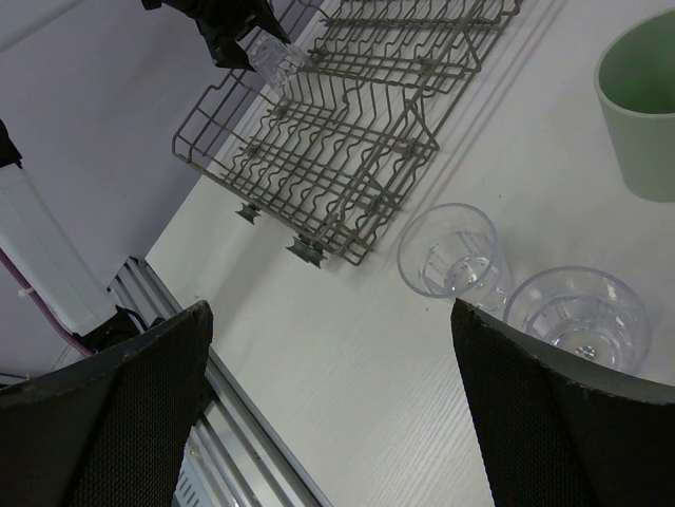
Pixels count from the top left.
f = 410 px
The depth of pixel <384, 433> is 38.8 cm.
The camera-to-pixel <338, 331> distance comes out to 46.4 cm.
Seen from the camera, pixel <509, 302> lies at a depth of 36.3 cm.
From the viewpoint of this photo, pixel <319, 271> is 51.5 cm away.
